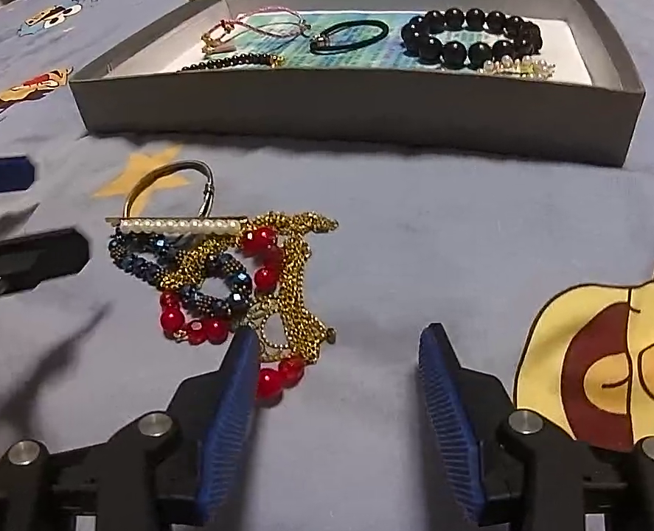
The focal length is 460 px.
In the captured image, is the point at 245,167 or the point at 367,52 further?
the point at 367,52

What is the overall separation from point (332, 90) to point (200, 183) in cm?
7.3

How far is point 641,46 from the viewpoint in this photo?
0.234m

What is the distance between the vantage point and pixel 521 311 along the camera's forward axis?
0.130 m

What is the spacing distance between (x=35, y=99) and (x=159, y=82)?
199 mm

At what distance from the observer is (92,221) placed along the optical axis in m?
0.199

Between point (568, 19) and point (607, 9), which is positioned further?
point (607, 9)

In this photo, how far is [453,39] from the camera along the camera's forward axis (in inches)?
10.22

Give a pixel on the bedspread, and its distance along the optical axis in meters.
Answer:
[489, 247], 0.144 meters

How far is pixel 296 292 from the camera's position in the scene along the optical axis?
154 mm

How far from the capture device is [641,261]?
0.415 ft

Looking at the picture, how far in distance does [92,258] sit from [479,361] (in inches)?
6.58

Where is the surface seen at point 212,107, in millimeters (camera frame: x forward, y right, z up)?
(201, -54, 74)

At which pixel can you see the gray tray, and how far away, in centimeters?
[357, 110], 17.8 centimeters

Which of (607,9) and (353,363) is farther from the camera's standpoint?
(607,9)

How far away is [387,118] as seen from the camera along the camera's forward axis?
176 millimetres

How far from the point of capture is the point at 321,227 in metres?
0.165

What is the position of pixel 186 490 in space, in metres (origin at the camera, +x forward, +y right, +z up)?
(0.064, -0.023, -0.037)

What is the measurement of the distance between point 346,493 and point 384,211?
0.097 meters
